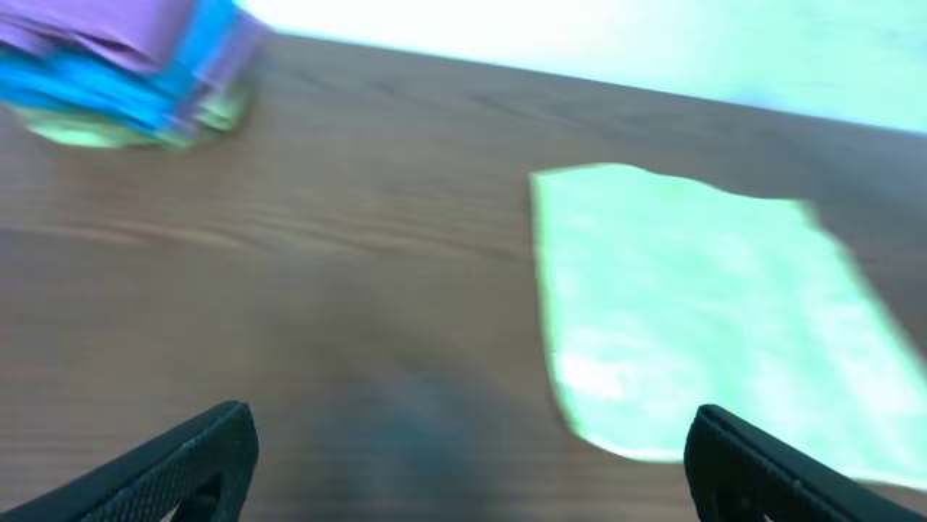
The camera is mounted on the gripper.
Input: To set a cup down right next to the lime-green cloth at pixel (713, 306), which side of the image should it go on, left or right?
A. right
B. left
Output: A.
Input: If I push the lime-green cloth at pixel (713, 306) from its right side, will it move away from the centre or toward the centre of the photo?
A. away from the centre
B. toward the centre
Output: B.
